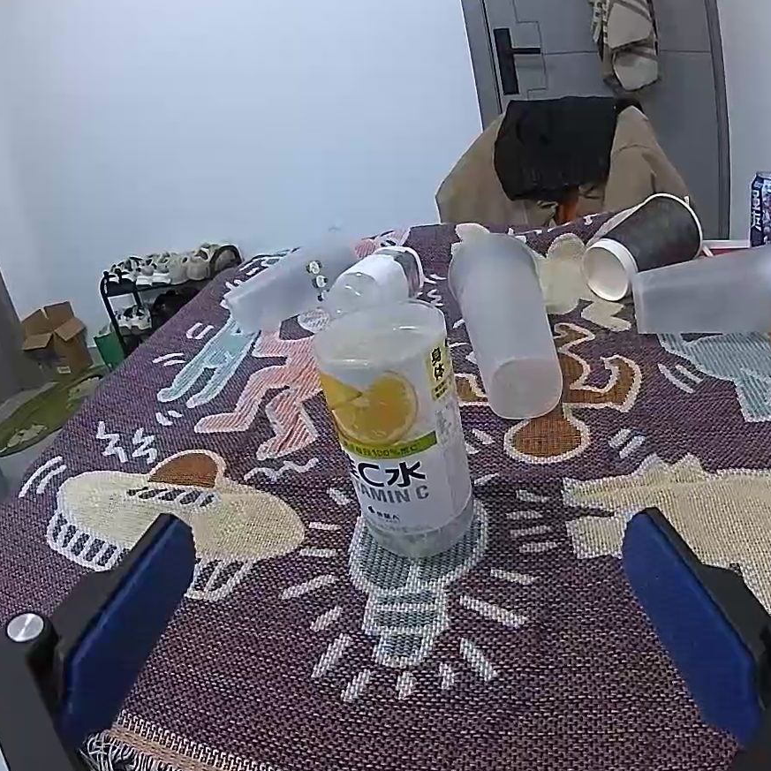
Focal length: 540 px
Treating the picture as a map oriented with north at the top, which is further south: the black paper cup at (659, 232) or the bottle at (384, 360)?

the bottle

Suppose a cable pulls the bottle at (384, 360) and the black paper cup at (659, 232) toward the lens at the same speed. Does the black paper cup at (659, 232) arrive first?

no

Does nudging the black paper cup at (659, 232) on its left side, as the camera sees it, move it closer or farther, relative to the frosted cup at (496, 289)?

farther

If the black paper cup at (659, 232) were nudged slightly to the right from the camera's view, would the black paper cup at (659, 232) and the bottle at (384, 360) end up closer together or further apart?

further apart

